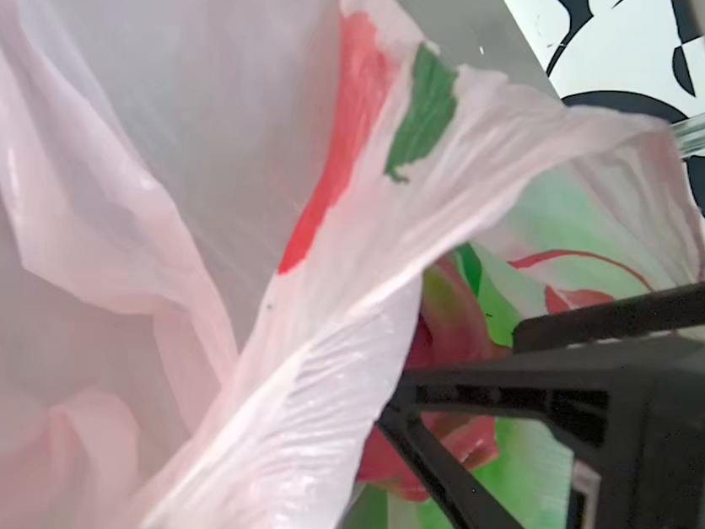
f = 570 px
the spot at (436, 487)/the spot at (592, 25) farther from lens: the spot at (592, 25)
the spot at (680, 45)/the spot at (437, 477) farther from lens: the spot at (680, 45)
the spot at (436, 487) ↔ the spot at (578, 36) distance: 73 cm
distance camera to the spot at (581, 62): 80 cm
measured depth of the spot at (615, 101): 86 cm
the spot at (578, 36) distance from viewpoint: 77 cm
